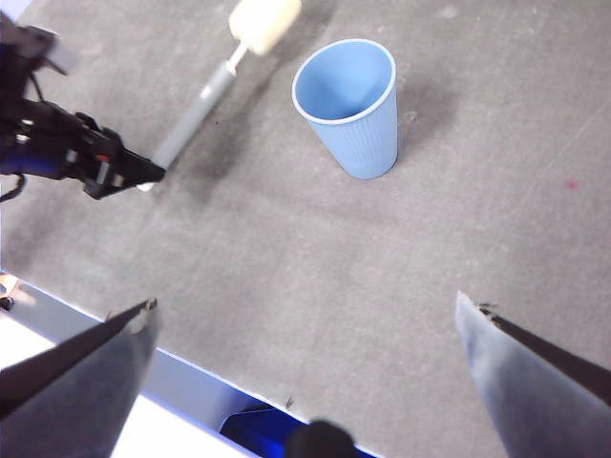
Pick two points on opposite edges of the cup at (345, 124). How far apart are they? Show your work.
Physical span ≈ 11.6 cm
Endpoints: (342, 40), (347, 173)
Span in pixels = √((347 − 342)² + (173 − 40)²) = 133 px
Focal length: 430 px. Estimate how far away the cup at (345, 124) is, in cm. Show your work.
Depth = focal length × physical span / span in pixels = 430 × 11.6 / 133 = 37.5 cm
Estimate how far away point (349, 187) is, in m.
0.418
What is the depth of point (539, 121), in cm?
38.2
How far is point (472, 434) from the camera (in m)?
0.304
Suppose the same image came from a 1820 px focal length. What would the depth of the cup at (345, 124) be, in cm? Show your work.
Depth = focal length × physical span / span in pixels = 1820 × 11.6 / 133 = 158.7 cm
